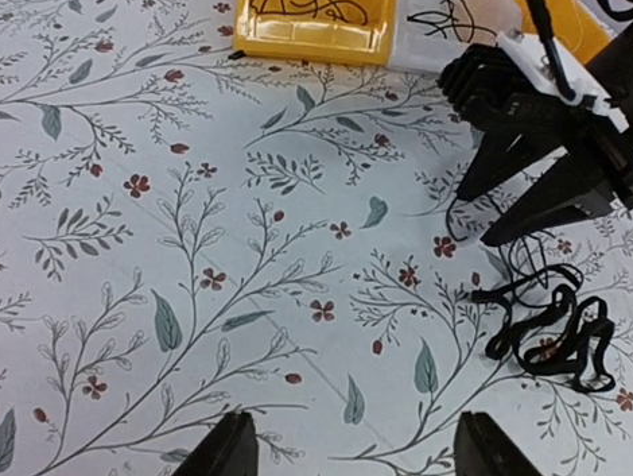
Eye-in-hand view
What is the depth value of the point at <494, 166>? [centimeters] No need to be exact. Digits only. 26
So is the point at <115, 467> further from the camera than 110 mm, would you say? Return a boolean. true
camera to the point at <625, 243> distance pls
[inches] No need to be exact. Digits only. 13
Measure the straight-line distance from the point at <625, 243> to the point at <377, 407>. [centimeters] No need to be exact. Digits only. 26
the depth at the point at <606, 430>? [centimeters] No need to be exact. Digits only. 24
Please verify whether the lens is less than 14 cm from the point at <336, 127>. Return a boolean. false
